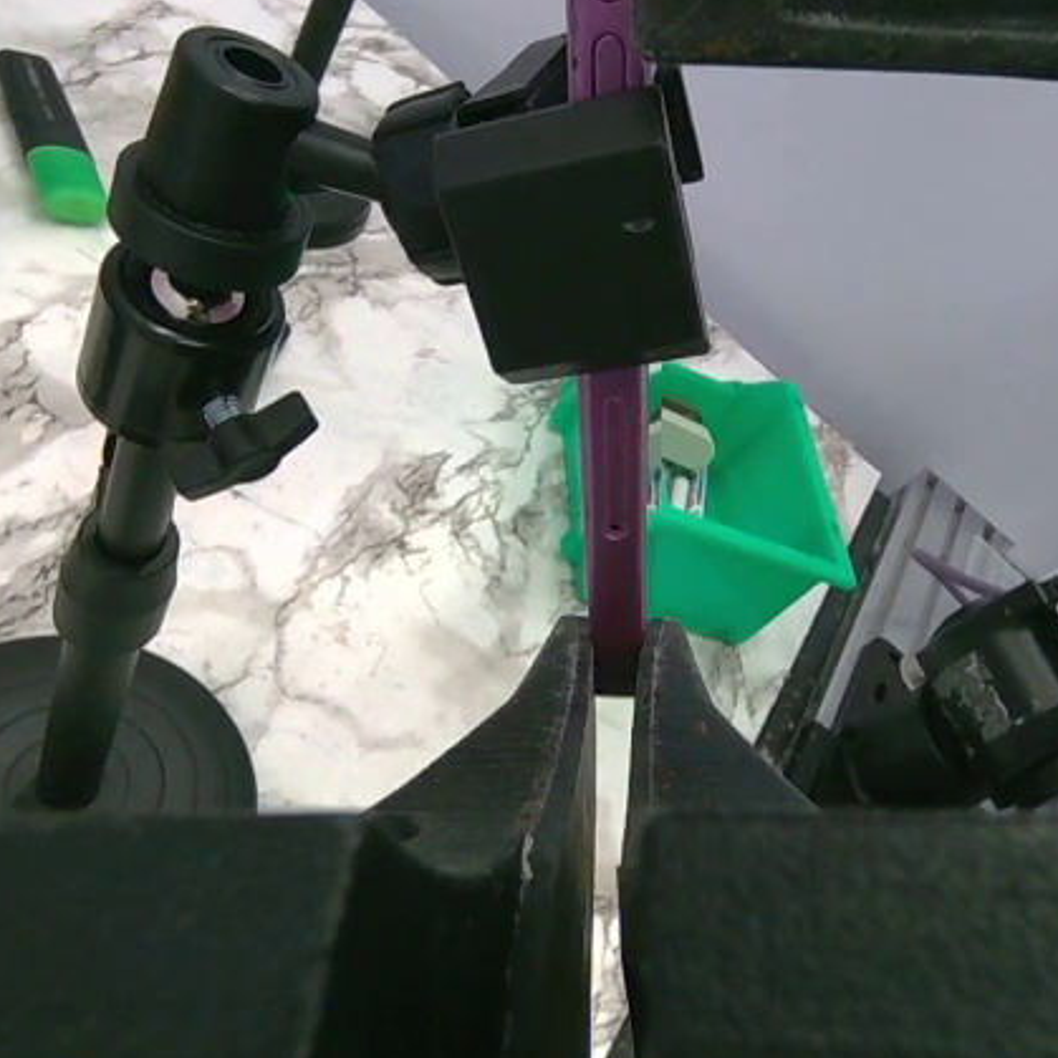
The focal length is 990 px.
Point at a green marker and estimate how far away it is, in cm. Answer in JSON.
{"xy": [59, 157], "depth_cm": 43.0}
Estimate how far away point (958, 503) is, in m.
0.76
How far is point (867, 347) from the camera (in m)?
0.72
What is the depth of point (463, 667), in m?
0.42
